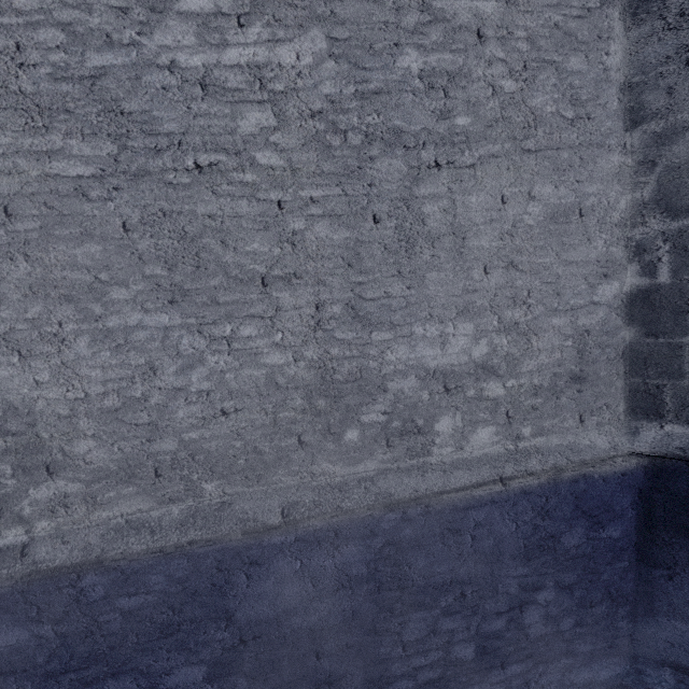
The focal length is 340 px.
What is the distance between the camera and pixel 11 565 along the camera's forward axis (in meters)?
2.13

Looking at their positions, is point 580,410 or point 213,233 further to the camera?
point 580,410

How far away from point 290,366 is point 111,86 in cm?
204

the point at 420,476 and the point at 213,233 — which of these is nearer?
the point at 213,233

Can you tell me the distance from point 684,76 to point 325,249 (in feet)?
9.21

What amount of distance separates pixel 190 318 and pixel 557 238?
108 inches

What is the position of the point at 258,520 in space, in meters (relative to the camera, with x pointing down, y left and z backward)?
(1.20, 0.58, -2.34)

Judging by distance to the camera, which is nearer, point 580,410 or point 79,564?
point 79,564

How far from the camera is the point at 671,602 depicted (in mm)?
2799

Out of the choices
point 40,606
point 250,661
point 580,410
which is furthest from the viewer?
point 580,410

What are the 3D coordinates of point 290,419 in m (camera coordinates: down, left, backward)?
(0.53, 0.39, -2.44)

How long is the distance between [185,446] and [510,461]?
241 centimetres

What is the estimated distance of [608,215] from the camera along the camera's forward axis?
268cm

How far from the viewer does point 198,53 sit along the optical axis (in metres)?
2.15

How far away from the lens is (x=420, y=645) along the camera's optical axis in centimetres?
262

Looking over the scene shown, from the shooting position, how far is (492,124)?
2.48m

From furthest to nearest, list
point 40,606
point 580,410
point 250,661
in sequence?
point 580,410
point 250,661
point 40,606

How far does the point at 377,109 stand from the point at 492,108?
0.85 meters

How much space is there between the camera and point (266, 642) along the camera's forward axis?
2.39 m

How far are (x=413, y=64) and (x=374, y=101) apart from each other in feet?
1.26

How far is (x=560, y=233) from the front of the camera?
2.63m

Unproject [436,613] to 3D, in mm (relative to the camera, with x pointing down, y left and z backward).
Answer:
(2028, -695, -2602)

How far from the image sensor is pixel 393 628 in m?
2.56
